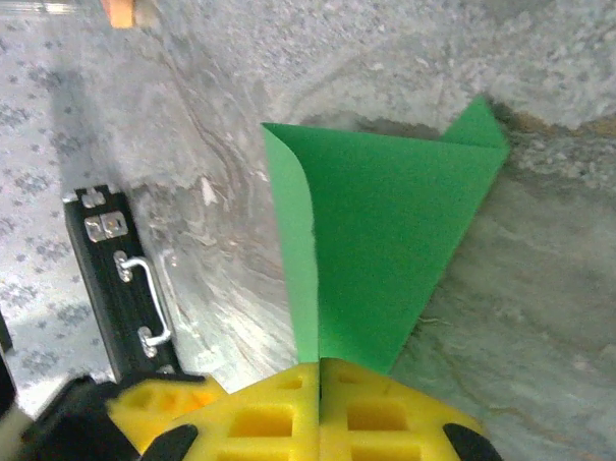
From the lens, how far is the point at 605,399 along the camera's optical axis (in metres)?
0.08

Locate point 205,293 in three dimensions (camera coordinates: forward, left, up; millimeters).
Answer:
(315, 81, -50)

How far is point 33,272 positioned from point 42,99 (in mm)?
292

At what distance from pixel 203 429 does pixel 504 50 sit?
8.9 cm

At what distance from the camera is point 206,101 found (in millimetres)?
211

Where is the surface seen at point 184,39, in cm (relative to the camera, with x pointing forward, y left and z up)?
(21.3, 6.6, 10.3)

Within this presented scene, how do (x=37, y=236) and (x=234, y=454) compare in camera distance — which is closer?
(x=234, y=454)

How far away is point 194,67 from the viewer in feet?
0.69

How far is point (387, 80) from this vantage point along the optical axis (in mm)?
106

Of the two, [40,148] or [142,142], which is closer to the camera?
[142,142]

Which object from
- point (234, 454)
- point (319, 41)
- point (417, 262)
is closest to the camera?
point (234, 454)

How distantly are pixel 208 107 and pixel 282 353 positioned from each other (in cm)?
13.8

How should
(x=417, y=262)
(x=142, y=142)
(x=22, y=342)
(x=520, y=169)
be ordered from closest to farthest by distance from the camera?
1. (x=520, y=169)
2. (x=417, y=262)
3. (x=142, y=142)
4. (x=22, y=342)

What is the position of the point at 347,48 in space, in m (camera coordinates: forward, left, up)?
(0.115, -0.012, 0.053)

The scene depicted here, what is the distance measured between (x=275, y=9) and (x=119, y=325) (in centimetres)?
43.3

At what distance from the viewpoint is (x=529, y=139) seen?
0.259ft

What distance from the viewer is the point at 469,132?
8.8cm

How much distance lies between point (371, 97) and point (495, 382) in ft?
0.28

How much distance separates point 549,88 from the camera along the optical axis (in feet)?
0.24

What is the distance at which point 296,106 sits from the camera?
143mm

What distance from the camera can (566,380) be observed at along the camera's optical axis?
86mm

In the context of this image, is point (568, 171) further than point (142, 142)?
No

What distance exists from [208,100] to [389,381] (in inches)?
6.94
